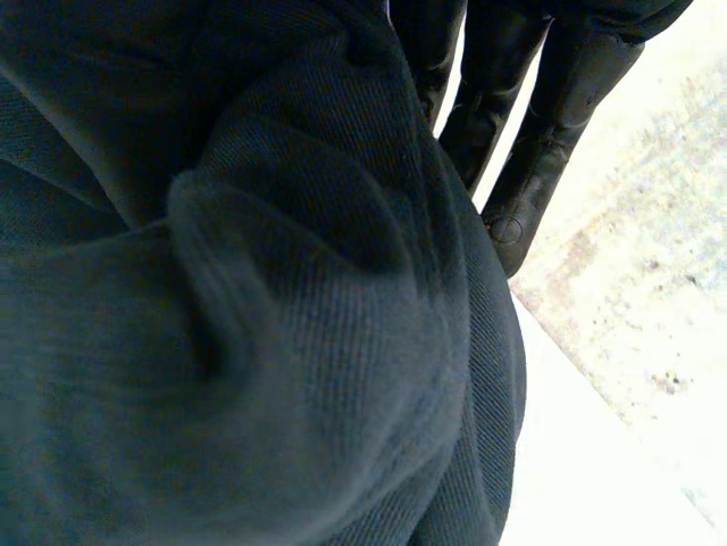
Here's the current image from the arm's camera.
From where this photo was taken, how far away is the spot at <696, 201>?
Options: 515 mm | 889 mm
515 mm
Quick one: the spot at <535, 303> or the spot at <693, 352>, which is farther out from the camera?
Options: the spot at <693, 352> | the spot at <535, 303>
the spot at <535, 303>
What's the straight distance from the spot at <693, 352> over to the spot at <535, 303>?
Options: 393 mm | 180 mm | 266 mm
180 mm
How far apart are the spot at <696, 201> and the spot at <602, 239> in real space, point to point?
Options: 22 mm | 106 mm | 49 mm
106 mm
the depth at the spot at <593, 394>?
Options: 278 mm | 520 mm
520 mm
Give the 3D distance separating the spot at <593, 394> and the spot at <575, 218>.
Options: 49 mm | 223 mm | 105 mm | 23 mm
223 mm
